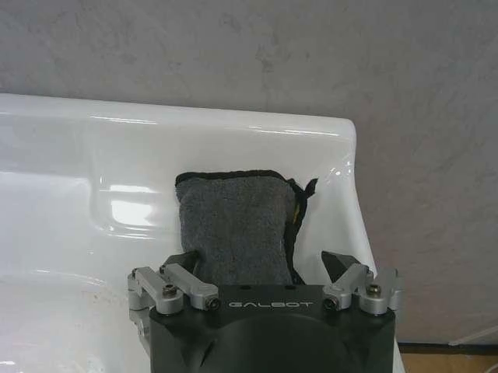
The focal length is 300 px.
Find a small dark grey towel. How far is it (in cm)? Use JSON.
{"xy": [233, 230], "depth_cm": 20.4}
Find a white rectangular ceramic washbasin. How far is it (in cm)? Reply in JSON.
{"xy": [71, 162], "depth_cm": 26.2}
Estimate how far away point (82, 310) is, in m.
0.222
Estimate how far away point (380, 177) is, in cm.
32.4
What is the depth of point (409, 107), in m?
0.254
